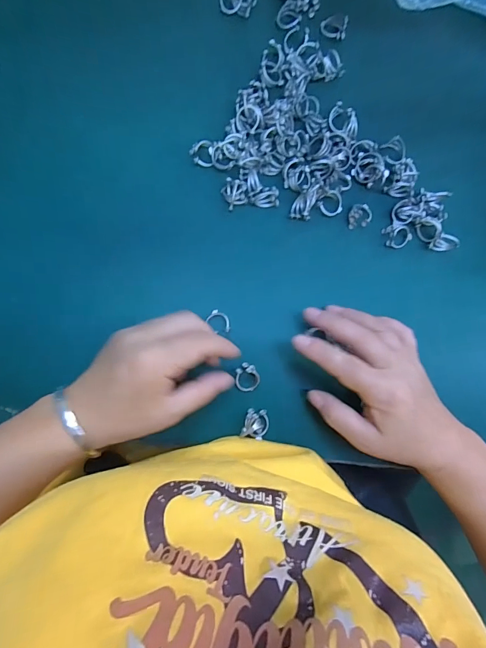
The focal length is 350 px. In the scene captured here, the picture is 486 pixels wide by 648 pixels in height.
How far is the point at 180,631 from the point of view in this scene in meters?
0.13

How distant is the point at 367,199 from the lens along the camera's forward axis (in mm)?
327

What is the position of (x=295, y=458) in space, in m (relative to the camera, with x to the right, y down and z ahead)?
(0.040, 0.102, 0.266)

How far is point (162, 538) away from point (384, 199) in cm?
32.2

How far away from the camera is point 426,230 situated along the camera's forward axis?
333 mm

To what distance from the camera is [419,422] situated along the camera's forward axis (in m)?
0.26

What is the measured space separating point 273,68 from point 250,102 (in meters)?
0.05

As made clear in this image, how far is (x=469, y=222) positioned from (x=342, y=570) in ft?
1.17

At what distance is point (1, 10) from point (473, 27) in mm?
450

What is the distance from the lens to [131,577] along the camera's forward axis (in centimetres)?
13.8

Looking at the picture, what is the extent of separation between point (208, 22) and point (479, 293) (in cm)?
39.4

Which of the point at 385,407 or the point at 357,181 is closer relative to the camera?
the point at 385,407

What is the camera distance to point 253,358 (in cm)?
32.0

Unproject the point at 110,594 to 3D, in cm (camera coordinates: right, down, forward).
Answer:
(-4.9, 9.9, 12.9)

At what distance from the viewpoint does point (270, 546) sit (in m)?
0.18

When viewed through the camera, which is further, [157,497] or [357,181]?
[357,181]

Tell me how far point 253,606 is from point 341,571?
0.163ft

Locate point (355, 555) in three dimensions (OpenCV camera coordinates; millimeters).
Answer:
(59, 121, 183)

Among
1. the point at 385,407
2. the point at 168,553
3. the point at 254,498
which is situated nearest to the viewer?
the point at 168,553

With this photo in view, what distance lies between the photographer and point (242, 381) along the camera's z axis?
11.95 inches

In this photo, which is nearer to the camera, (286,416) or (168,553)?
(168,553)

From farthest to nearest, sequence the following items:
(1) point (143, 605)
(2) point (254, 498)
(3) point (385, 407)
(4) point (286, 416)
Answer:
(4) point (286, 416)
(3) point (385, 407)
(2) point (254, 498)
(1) point (143, 605)

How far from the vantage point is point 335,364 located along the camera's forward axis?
26.2 centimetres
